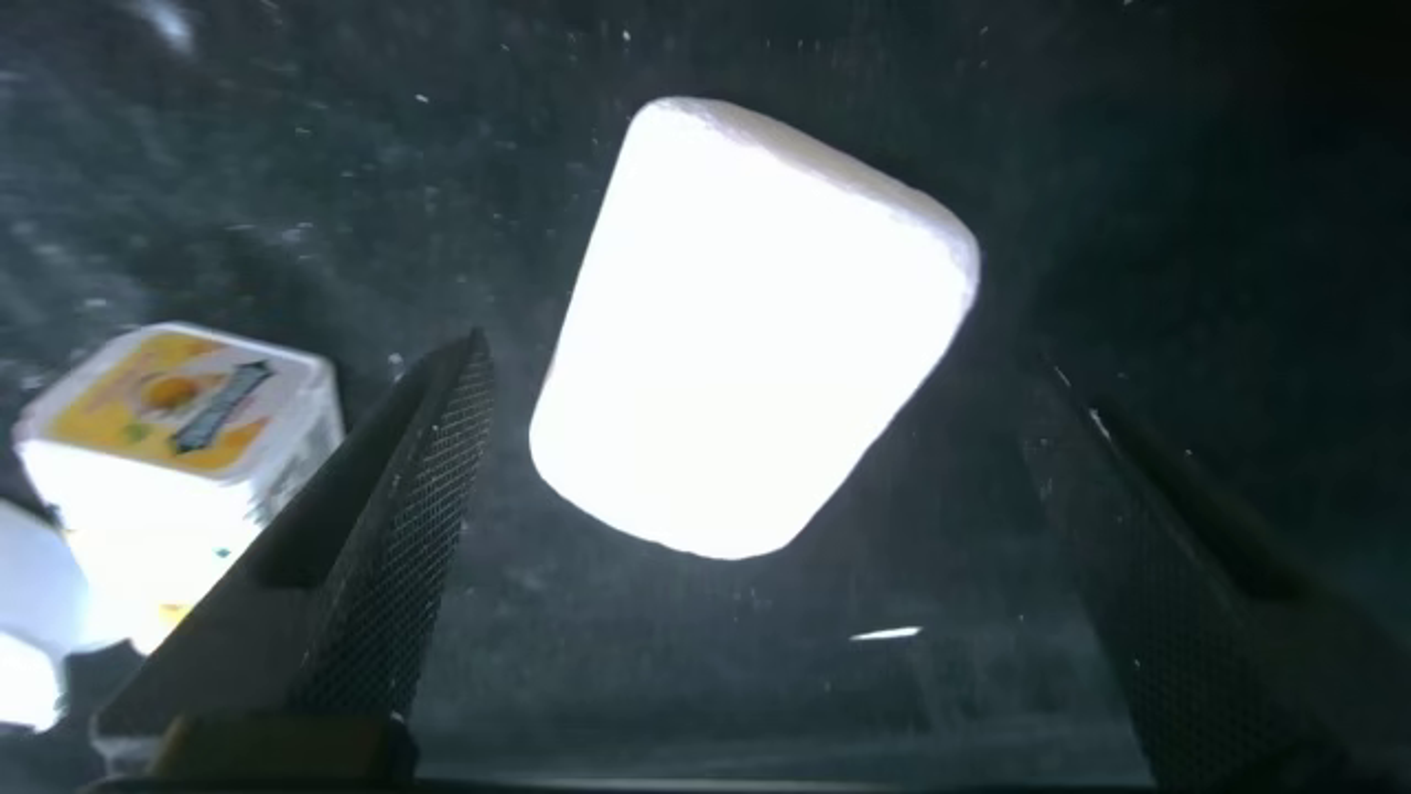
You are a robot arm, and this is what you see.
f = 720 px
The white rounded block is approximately 2.4 in in width.
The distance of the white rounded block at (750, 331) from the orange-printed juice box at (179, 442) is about 4.4 in.
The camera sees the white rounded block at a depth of 4.7 in.
